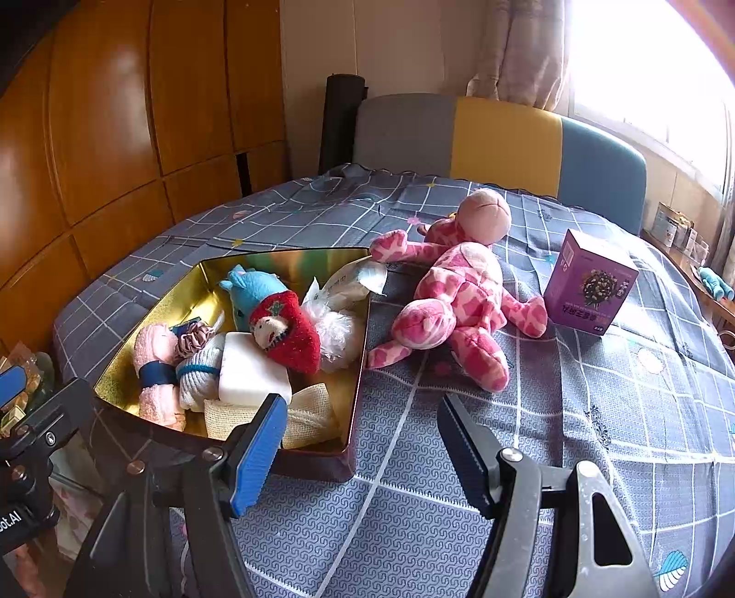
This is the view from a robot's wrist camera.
Query: Which of the two gets the smaller horizontal pixel coordinate, the pink spotted plush giraffe or the plush toy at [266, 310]?
1. the plush toy 2. the pink spotted plush giraffe
Result: 1
Query: From the camera's view, to catch the plush toy before it topples sideways into the pink spotted plush giraffe, put the support on its right or left side?
1. right 2. left
Result: 1
Query: Sliding the camera sideways to get the purple cardboard box at [593, 277] out of the shot quickest, which way should it move, right or left?
1. right 2. left
Result: 2
